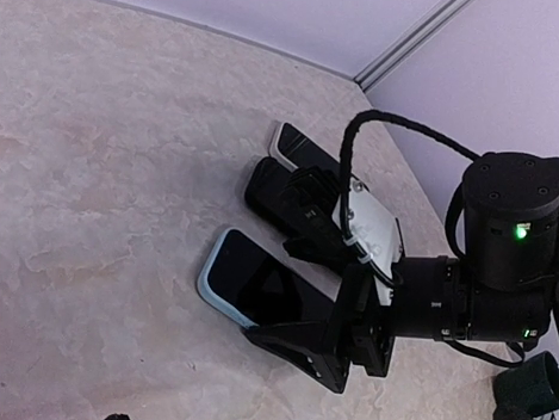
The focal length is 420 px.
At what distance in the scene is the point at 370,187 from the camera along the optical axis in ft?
1.910

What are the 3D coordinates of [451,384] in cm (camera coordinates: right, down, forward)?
(20.3, 20.8, 44.3)

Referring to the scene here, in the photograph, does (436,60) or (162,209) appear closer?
(162,209)

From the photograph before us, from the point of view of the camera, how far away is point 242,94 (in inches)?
19.69

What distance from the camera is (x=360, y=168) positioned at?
59.3 centimetres

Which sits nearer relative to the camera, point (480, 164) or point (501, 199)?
point (501, 199)

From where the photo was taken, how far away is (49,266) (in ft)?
0.779

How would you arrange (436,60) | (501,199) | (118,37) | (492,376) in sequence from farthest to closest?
(436,60) > (492,376) > (118,37) > (501,199)

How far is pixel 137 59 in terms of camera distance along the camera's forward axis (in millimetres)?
406

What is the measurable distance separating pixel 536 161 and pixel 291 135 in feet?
1.052

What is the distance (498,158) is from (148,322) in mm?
239

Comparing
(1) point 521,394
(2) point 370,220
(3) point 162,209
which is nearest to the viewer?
(2) point 370,220

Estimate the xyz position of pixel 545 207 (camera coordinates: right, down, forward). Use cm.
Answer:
(13.2, -0.3, 18.2)

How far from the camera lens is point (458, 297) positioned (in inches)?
9.44

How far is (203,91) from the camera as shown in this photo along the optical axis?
0.450 metres

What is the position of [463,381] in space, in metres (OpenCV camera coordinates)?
(0.229, 0.214, 0.463)

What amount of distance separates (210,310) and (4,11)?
341 millimetres

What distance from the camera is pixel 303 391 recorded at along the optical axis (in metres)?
0.308

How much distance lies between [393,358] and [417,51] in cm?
64.0

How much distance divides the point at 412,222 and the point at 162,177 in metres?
0.402

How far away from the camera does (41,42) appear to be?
0.328m

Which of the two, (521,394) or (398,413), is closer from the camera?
(398,413)

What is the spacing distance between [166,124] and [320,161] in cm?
19.4
